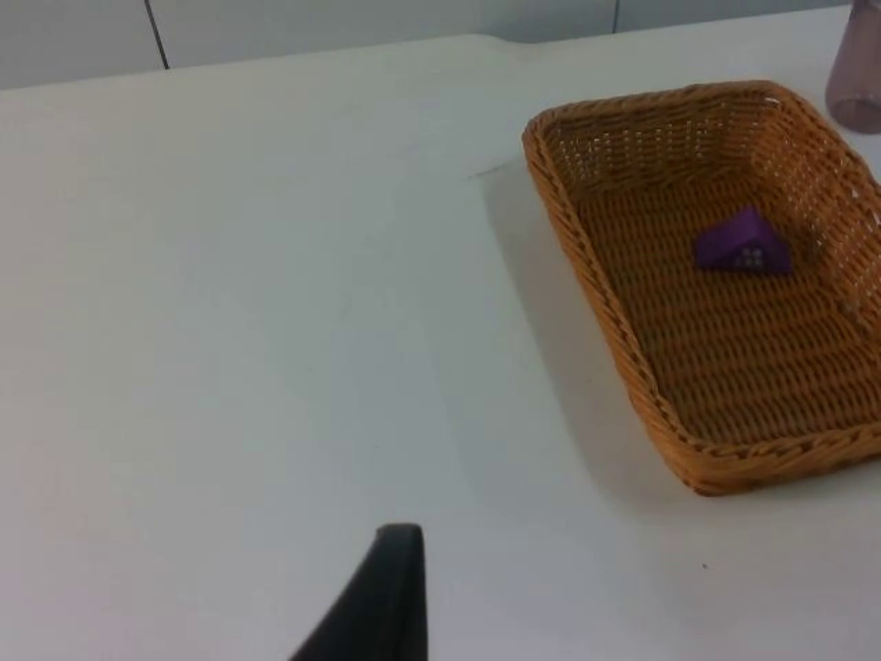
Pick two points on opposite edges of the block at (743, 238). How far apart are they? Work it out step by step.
Real size ≈ 4.1 cm
Opposite edges: (741, 271), (745, 208)
Size in the image = √((745 − 741)² + (271 − 208)²) = 63 px
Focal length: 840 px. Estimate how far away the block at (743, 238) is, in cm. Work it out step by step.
Depth = focal length × real size ÷ size in the image = 840 × 4.1 ÷ 63 = 54.7 cm
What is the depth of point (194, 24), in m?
0.742
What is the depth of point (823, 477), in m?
0.464
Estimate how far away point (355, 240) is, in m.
0.603
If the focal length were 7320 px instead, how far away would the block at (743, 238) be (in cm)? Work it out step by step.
Depth = focal length × real size ÷ size in the image = 7320 × 4.1 ÷ 63 = 476.4 cm
